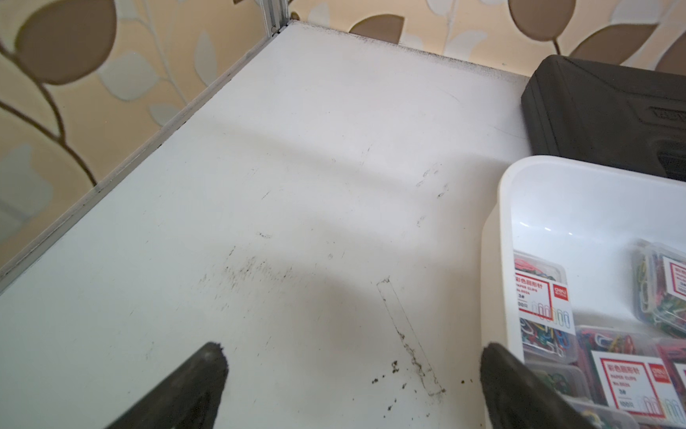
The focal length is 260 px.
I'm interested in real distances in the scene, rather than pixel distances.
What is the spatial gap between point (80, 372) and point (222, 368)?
7.01 inches

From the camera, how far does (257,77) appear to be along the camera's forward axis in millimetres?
381

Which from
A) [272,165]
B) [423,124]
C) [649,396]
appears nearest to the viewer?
[649,396]

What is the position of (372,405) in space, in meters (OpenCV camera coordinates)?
(0.021, 0.122, 0.182)

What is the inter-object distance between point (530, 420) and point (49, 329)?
30.5 cm

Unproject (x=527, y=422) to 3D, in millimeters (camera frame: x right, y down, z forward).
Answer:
(49, 52, 70)

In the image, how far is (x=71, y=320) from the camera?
8.35 inches

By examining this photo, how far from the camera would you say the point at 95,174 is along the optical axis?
1.068 ft

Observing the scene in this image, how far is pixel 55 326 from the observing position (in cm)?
21.0

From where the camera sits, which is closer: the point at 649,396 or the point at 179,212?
the point at 649,396

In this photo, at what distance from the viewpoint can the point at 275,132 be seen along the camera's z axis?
322mm

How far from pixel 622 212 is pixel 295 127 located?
0.333m

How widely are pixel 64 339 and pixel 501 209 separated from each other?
0.329 metres

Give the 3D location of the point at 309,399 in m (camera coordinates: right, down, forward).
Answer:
(-0.022, 0.118, 0.185)

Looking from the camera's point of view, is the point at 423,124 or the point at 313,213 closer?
the point at 313,213

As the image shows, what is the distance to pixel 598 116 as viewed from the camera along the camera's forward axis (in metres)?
0.246

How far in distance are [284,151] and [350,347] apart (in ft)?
0.677

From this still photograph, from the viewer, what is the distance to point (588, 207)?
22.0 centimetres

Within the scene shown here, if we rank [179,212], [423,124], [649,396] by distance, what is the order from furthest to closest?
[423,124] → [179,212] → [649,396]

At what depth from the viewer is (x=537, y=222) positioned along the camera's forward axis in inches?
9.49

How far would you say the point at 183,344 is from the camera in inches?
8.00

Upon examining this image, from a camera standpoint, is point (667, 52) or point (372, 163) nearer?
point (372, 163)

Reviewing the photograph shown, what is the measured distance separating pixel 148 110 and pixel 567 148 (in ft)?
1.607
